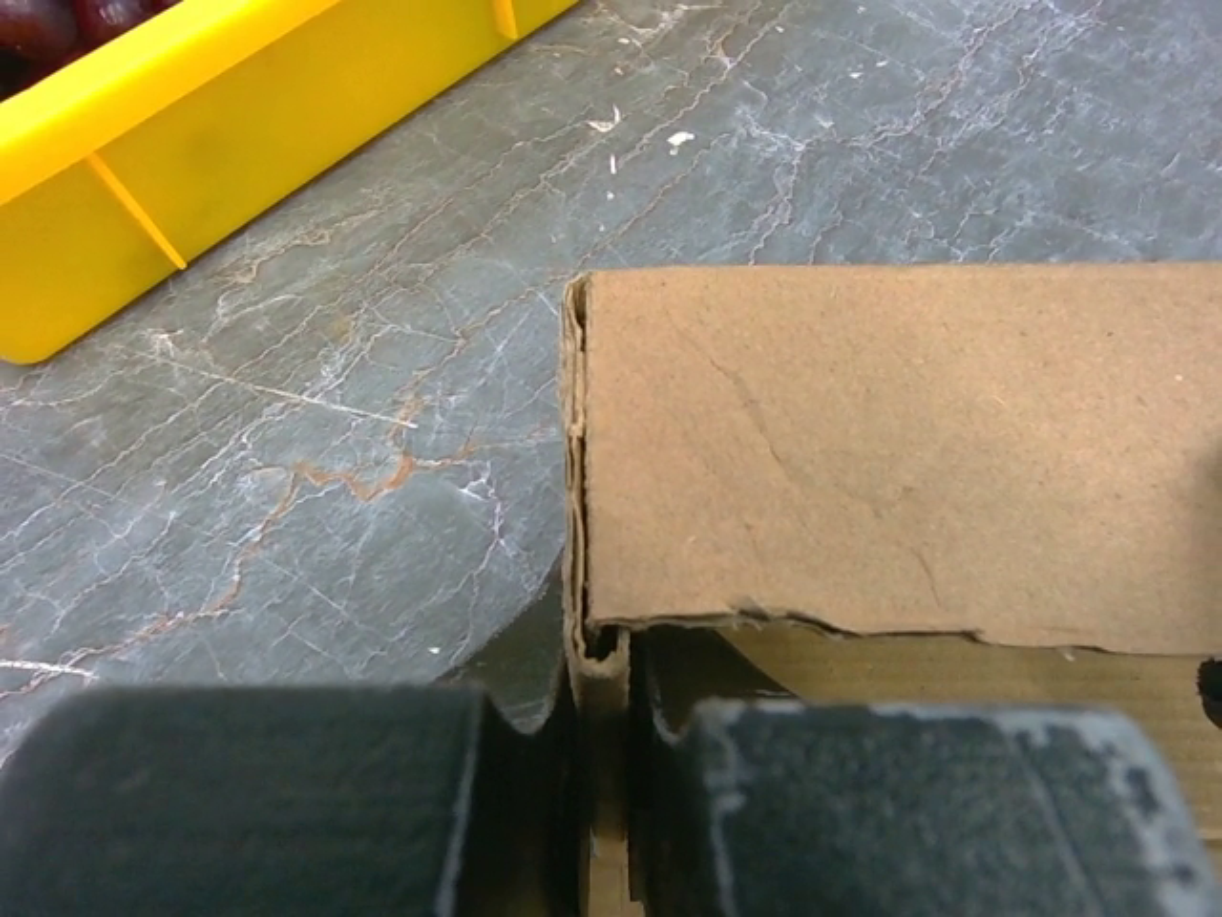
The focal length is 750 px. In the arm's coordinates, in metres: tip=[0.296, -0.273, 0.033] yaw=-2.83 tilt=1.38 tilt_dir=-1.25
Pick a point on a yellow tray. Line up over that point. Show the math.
Yellow tray: pixel (180, 128)
Spot straight below the gripper: (611, 558)
Gap right in the image ≈ -0.104 m
Gap up in the image ≈ 0.103 m
Image right, in the arm's axes = (cos(yaw), sin(yaw)) = (cos(-2.83), sin(-2.83)) = (-0.952, -0.307)
Image up, in the arm's axes = (-sin(yaw), cos(yaw)) = (0.307, -0.952)
Move = gap right × image right + gap up × image up = -0.104 × (-0.952, -0.307) + 0.103 × (0.307, -0.952) = (0.131, -0.066) m
Goal = tip + move = (0.296, -0.273) + (0.131, -0.066) = (0.427, -0.339) m
Length of the move = √(0.131² + (-0.066)²) = 0.147 m
Lined up before the move (within 0.02 m)? 0.147 ≥ 0.02, so no
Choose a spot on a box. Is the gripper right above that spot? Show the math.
Box: pixel (936, 482)
Spot straight below the gripper: (611, 558)
Gap right in the image ≈ 0.041 m
Gap up in the image ≈ -0.017 m (measured in the arm's xy plane; from this camera angle, the point appears above the landing spot)
Image right, in the arm's axes = (cos(yaw), sin(yaw)) = (cos(-2.83), sin(-2.83)) = (-0.952, -0.307)
Image up, in the arm's axes = (-sin(yaw), cos(yaw)) = (0.307, -0.952)
Move = gap right × image right + gap up × image up = 0.041 × (-0.952, -0.307) + (-0.017) × (0.307, -0.952) = (-0.044, 0.004) m
Goal = tip + move = (0.296, -0.273) + (-0.044, 0.004) = (0.252, -0.269) m
Length of the move = √((-0.044)² + 0.004²) = 0.044 m
Lined up (within 0.02 m)? 0.044 ≥ 0.02, so no
